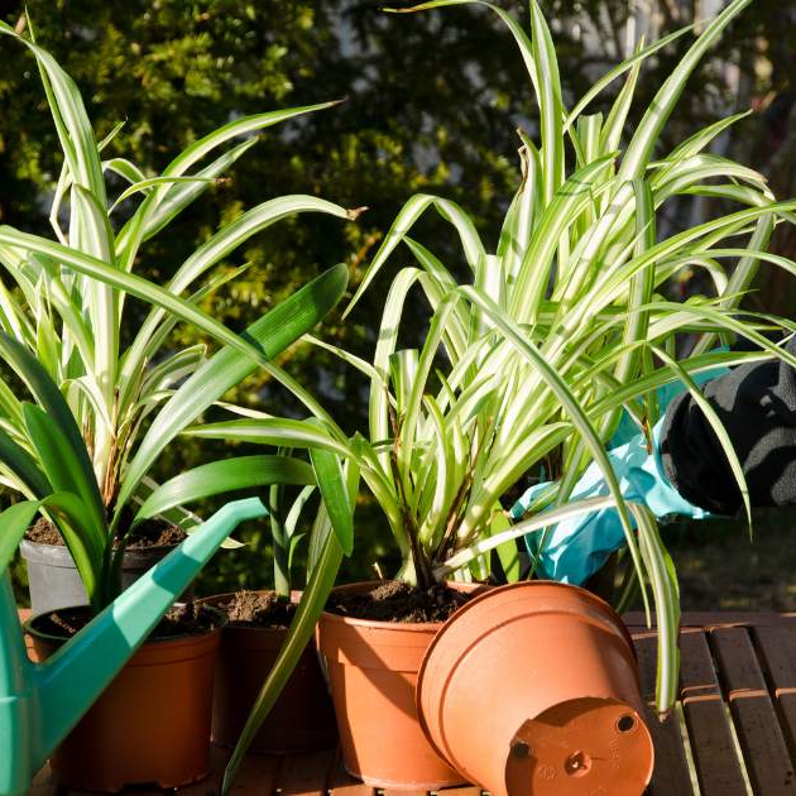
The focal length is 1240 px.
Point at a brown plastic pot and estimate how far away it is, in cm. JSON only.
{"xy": [248, 681], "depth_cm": 91.3}
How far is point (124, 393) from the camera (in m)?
0.970
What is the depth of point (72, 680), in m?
0.777
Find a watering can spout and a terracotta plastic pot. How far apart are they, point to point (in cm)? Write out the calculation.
Watering can spout: pixel (121, 631), depth ≈ 78.3 cm
Terracotta plastic pot: pixel (383, 698), depth ≈ 84.3 cm
Gap in the image plane ≈ 17.9 cm
Depth gap = 84.3 - 78.3 = 6.0 cm
Straight-line distance = sqrt(gap in the image plane^2 + depth gap^2) = sqrt(17.9^2 + 6.0^2) = 18.9 cm
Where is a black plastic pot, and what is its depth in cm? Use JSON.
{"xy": [67, 579], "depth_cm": 95.8}
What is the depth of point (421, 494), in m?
0.910
